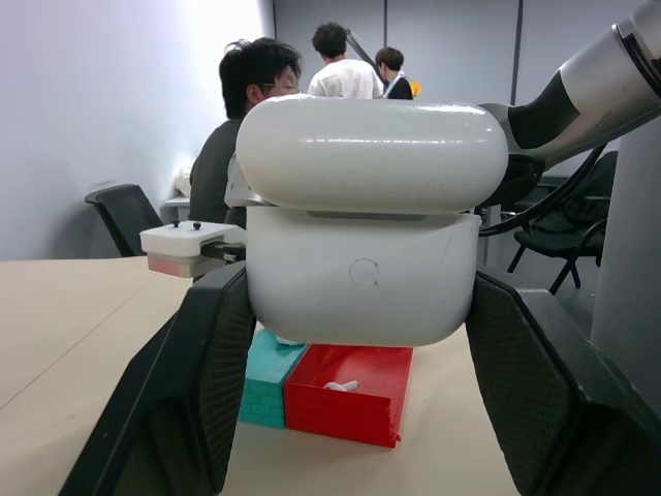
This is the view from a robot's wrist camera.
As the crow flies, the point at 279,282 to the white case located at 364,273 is 1.8 centimetres.
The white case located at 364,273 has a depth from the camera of 8.4 centimetres.
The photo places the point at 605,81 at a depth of 26.5 centimetres.
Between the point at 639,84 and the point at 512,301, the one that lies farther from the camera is the point at 639,84.
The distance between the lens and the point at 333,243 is 8.4 centimetres.
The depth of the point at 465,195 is 7.7 centimetres.
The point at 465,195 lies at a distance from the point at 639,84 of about 26.4 centimetres.
